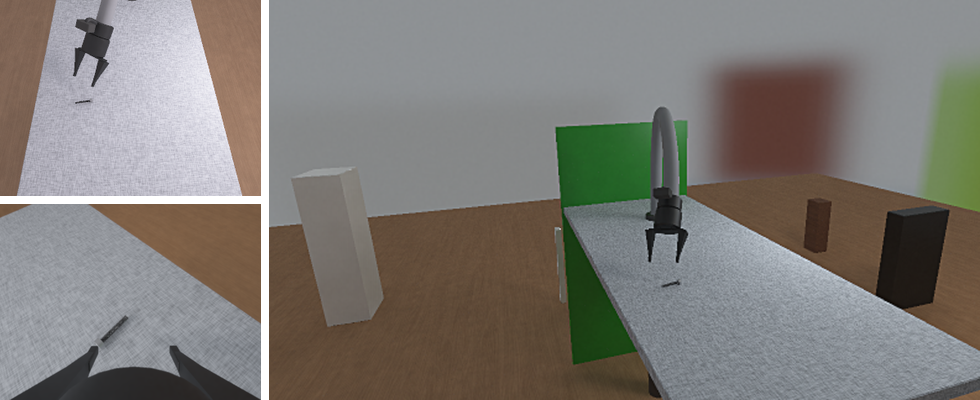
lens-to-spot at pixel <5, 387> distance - 0.215 m
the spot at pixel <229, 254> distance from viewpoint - 1.446 m
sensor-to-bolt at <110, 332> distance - 0.228 m
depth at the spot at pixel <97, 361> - 0.218 m
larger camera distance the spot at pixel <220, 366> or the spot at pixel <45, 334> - the spot at pixel <45, 334>
